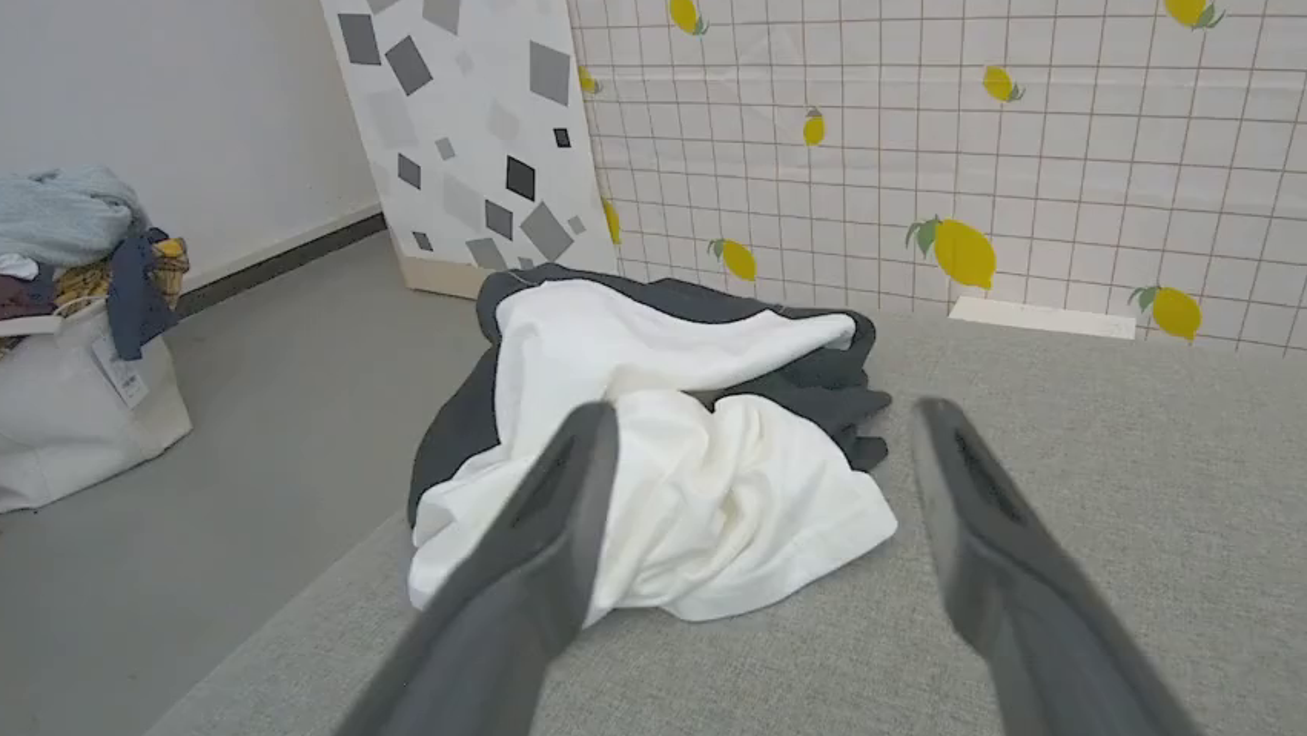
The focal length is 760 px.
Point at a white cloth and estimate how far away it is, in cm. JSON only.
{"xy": [745, 510], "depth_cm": 29.8}
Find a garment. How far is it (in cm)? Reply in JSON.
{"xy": [820, 387], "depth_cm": 37.8}
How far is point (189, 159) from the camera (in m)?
1.571
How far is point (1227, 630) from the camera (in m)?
0.262
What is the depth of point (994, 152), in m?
0.935
